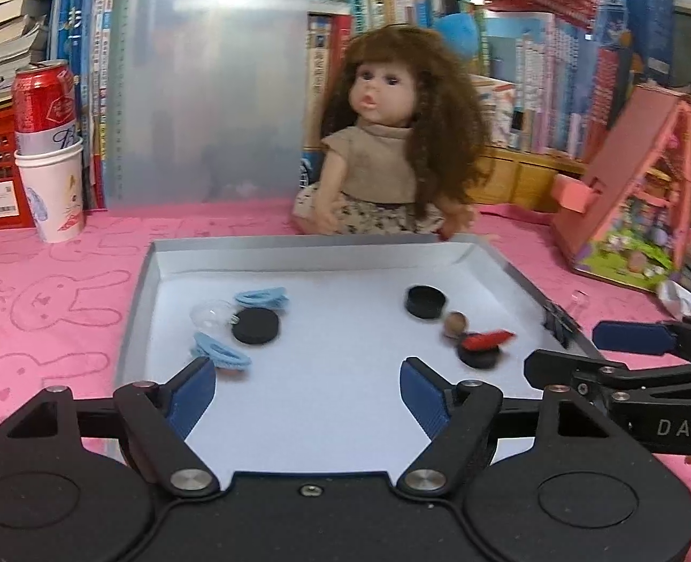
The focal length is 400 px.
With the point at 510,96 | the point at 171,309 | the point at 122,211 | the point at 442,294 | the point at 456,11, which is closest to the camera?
the point at 171,309

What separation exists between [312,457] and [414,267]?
218 millimetres

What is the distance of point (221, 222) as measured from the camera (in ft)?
1.36

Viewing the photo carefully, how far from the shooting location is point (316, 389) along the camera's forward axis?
0.762 ft

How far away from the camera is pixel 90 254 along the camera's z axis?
322mm

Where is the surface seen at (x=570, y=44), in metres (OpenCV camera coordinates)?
(0.378, -0.376, 0.491)

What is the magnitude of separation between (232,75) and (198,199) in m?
0.15

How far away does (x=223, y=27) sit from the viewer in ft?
1.18

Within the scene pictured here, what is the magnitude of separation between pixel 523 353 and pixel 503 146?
1.166 feet

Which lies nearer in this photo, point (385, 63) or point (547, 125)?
point (385, 63)

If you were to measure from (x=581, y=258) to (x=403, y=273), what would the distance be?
0.759ft

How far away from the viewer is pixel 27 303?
0.806ft

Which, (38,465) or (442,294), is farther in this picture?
(442,294)

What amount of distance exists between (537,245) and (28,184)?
23.14 inches

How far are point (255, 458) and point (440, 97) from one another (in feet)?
1.08

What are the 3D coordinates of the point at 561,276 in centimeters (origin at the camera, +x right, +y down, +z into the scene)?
(24.8, -0.3, 41.0)

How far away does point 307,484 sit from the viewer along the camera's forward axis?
60 millimetres

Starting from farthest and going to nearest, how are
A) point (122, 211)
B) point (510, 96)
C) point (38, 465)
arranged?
point (510, 96), point (122, 211), point (38, 465)

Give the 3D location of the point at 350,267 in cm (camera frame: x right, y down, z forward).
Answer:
(0.4, -1.2, 34.6)

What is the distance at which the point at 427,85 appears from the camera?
33.9 cm

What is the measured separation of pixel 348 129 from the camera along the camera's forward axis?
37.9 centimetres

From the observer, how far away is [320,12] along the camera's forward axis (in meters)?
0.38

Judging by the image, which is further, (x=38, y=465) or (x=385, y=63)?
(x=385, y=63)
